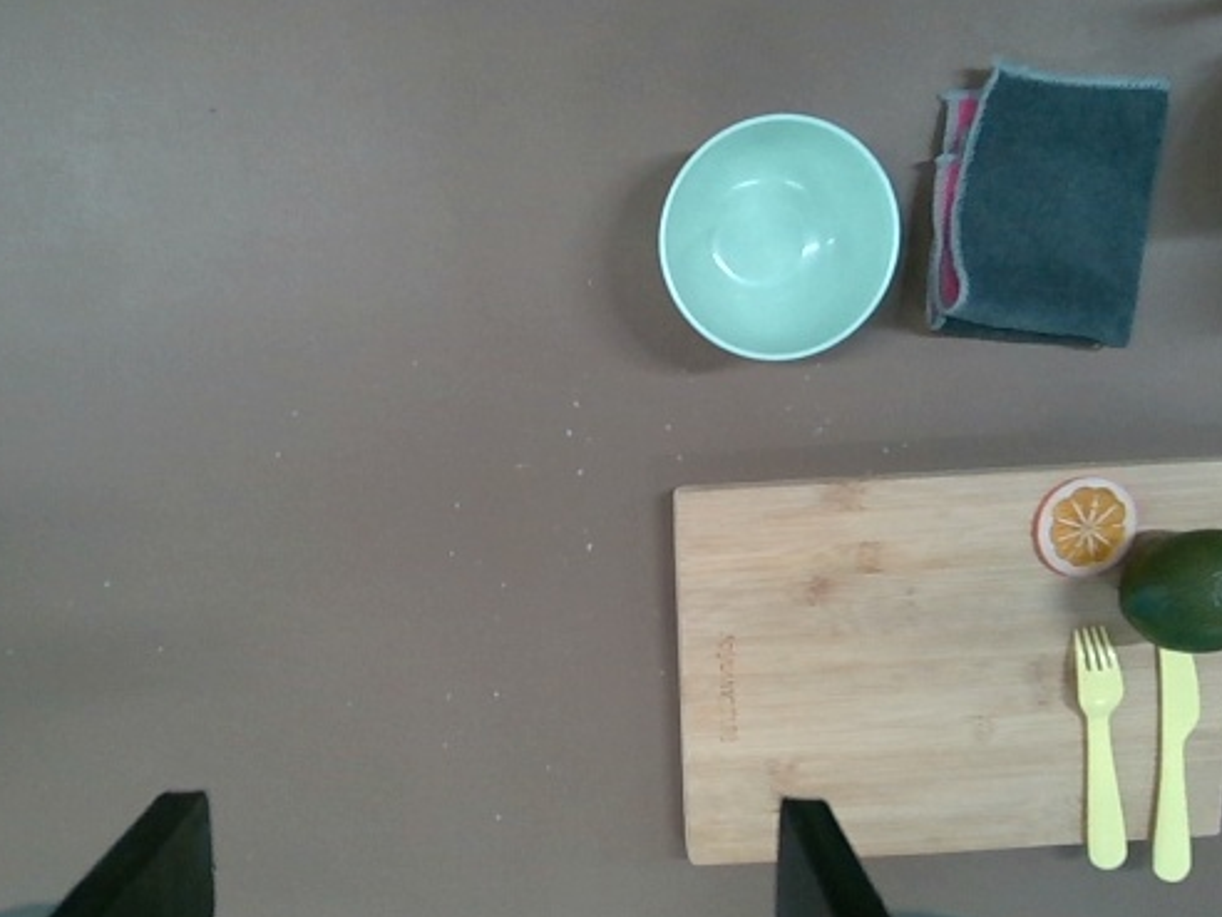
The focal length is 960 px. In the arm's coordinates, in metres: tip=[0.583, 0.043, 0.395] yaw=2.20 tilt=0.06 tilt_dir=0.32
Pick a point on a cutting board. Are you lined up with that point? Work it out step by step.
Cutting board: at (873, 627)
Where the gripper would land: (555, 454)
Gap right in the image ≈ 0.183 m
Gap up in the image ≈ -0.102 m
Image right, in the arm's axes = (cos(yaw), sin(yaw)) = (cos(2.20), sin(2.20)) = (-0.589, 0.808)
Image up, in the arm's axes = (-sin(yaw), cos(yaw)) = (-0.808, -0.589)
Move = gap right × image right + gap up × image up = 0.183 × (-0.589, 0.808) + (-0.102) × (-0.808, -0.589) = (-0.025, 0.208) m
Target = tip + move = (0.583, 0.043) + (-0.025, 0.208) = (0.558, 0.251) m
Distance to move = √((-0.025)² + 0.208²) = 0.209 m
Lined up (within 0.02 m)? 0.209 ≥ 0.02, so no
